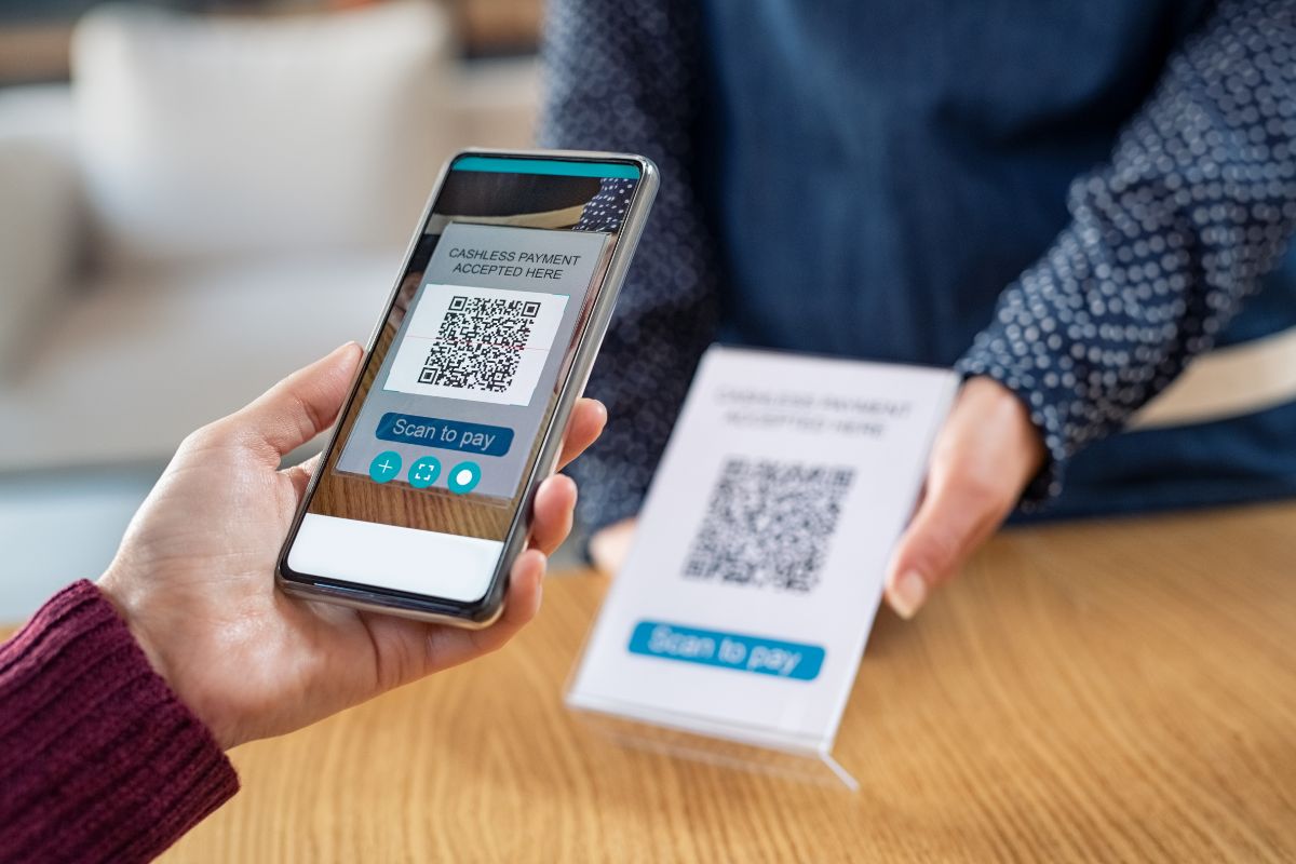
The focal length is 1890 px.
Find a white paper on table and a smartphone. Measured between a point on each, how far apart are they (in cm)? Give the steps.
White paper on table: at (785, 528), depth ≈ 76.4 cm
Smartphone: at (468, 383), depth ≈ 67.6 cm
Gap in the image plane ≈ 13.2 cm
Depth gap = 76.4 − 67.6 = 8.8 cm
Total distance = √(gap in the image plane² + depth gap²) = √(13.2² + 8.8²) = 15.9 cm
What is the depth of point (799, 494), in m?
0.772
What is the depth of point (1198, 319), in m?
0.810
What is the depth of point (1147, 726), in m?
0.693
